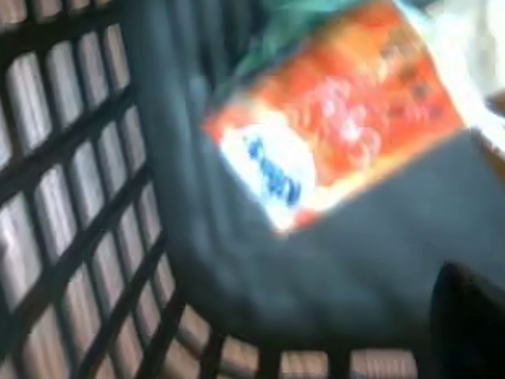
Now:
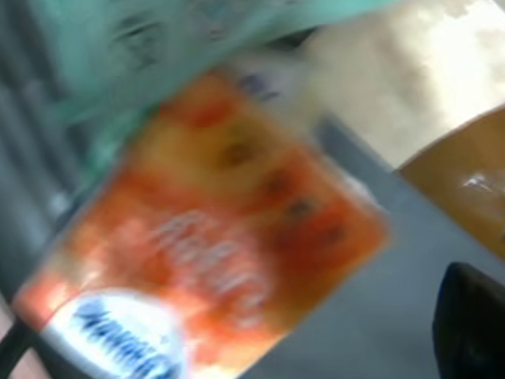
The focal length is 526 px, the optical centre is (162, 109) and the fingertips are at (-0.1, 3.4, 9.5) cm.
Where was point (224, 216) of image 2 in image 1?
[365, 88]
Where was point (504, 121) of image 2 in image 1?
out of view
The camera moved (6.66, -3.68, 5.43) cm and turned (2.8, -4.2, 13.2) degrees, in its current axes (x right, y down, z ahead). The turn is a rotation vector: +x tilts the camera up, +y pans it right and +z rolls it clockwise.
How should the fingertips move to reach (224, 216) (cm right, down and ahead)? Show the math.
Match in image 1: (365, 88)
Lens distortion: small
Without the rotation = (365, 88) rotated by (-2.8, 4.2, -13.2) degrees = (402, 62)
Shift in x = 402 - 224 = 178 px
Pixels from centre = 402 - 162 = 240 px
Depth = (focal length * move right - pixels from centre * move ahead) / shift = (526 * 6.66 - 240 * 5.43) / 178 = (3503.16 - 1303.2) / 178 = 2199.96 / 178 = 12.4 cm
Right of the camera = (x - centre x) * depth / focal length = (224 - 162) * 12.4 / 526 = 1.5 cm
Down from the camera = (y - centre y) * depth / focal length = (216 - 109) * 12.4 / 526 = 2.5 cm
From the fingertips = (right, down, depth) - fingertips = (1.5, 2.5, 12.4) - (-0.1, 3.4, 9.5) = (1.6, -0.9, 2.9) cm
Is that point where the fingertips would close? no
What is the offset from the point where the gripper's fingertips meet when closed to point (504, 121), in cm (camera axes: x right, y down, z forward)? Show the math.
Match in image 1: out of view, so can't triangulate
Depth by eye: about 13.3 cm
Right of the camera = (x - centre x) * depth / focal length = (504 - 162) * 13.3 / 526 = 8.6 cm
Down from the camera = (y - centre y) * depth / focal length = (121 - 109) * 13.3 / 526 = 0.3 cm
From the fingertips = (right, down, depth) - fingertips = (8.6, 0.3, 13.3) - (-0.1, 3.4, 9.5) = (8.7, -3.1, 3.8) cm
Is that point where the fingertips would close? no
